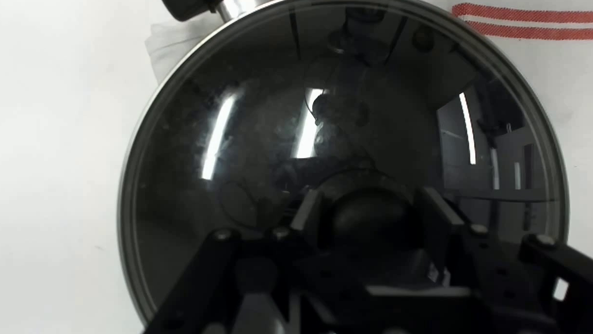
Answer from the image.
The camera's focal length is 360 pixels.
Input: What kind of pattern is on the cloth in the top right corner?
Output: It has red stripes on a white background.
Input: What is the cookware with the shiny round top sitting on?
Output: It is sitting on a white surface, with a striped cloth beside it at the upper right.
Input: Please compute the straight-line distance between the point at (370, 221) and the spot at pixel (304, 12).
Output: around 12.1 centimetres
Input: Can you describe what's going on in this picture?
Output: A dark, shiny round lid with a metal rim fills most of the view, and it reflects bright strip lights and parts of the room. A black gripper reaches in from the bottom edge over the lid. Around it there is a white surface, a bit of red-striped cloth and part of a dark handle at the top.
Input: How far away does the spot at pixel (15, 116) sit from the point where this was shot?
Output: around 30.0 centimetres
Input: Please tell me the depth of the point at (370, 221) as seen from the camera.
Output: around 15.5 centimetres
